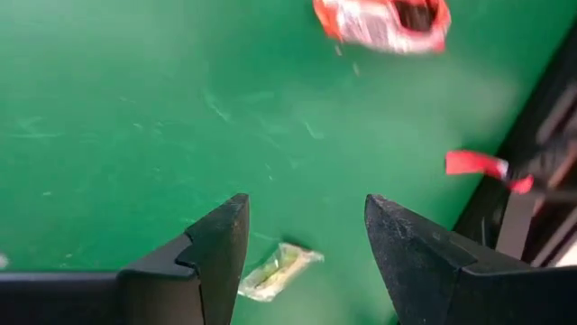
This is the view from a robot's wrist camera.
(1) The spot at (375, 93) or the red-and-white candy at (383, 22), farther from camera?
a: the spot at (375, 93) b: the red-and-white candy at (383, 22)
Solution: a
(2) From the camera, how far is the red scrap at (483, 164)?
a: 38.8 cm b: 9.7 cm c: 19.4 cm d: 4.8 cm
Solution: c
(3) The spot at (529, 87): less than 10 cm from camera?
a: Yes b: No
Solution: b
(4) What's the distance from my viewpoint to the spot at (132, 99)?
a: 10.7 cm b: 6.1 cm c: 32.7 cm d: 18.7 cm
Solution: d
(5) Is the spot at (299, 55) at less than 40 cm from the camera?
a: Yes b: No
Solution: a
(6) how far away is the spot at (215, 220) from the camera in this shot
a: 8.2 cm b: 23.9 cm c: 4.8 cm d: 14.0 cm
Solution: a
(7) Please determine how far apart the red scrap at (483, 164) and the spot at (132, 99) are.
a: 23.5 cm b: 15.5 cm
Solution: a
(8) Depth estimate for the spot at (526, 40), please.
a: 16.0 cm b: 3.5 cm c: 7.4 cm
Solution: a
